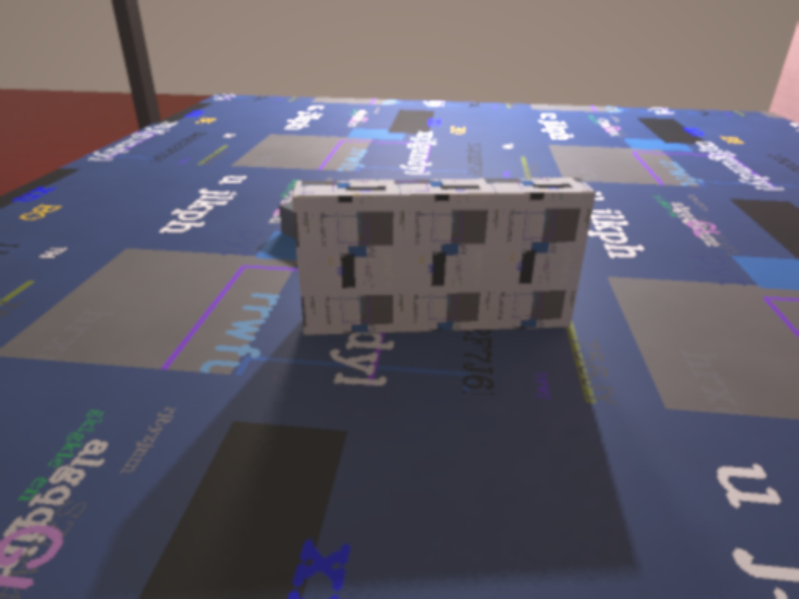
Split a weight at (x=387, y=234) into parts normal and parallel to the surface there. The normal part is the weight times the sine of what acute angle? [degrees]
0
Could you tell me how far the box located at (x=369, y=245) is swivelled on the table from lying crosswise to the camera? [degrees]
4
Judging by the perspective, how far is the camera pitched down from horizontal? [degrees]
30
